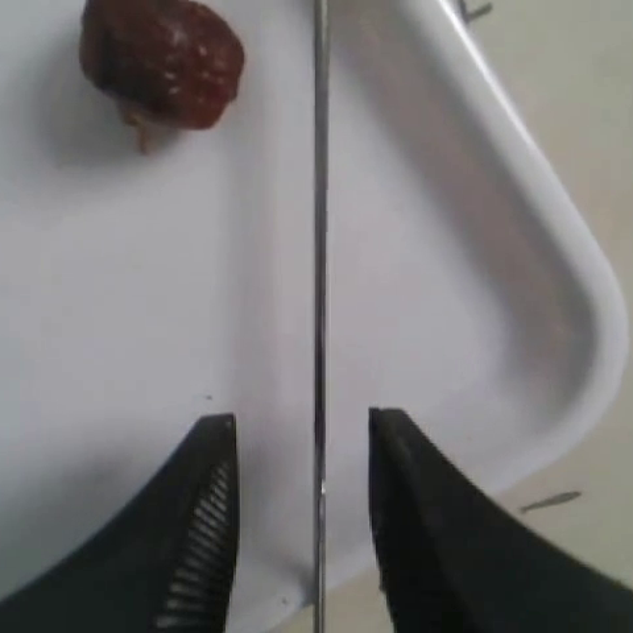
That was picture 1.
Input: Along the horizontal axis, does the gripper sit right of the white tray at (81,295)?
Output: yes
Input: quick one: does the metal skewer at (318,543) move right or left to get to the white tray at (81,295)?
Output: left
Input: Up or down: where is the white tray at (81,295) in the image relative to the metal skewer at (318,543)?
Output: up
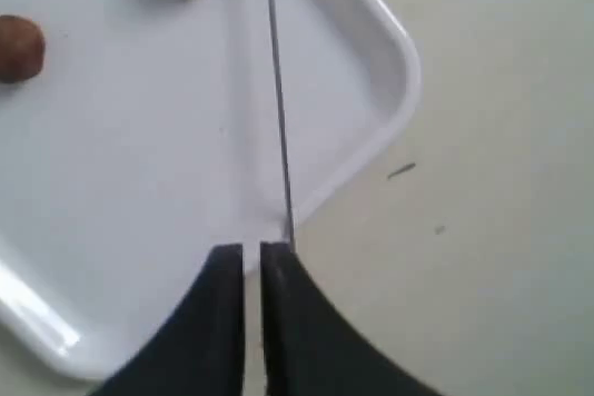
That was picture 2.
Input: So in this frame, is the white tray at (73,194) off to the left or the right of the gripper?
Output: left
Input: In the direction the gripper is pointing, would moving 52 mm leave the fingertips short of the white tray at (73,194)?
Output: yes
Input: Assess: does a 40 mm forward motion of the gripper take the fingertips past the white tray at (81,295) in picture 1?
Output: yes
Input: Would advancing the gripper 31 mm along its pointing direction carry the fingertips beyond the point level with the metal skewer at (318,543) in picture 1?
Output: yes
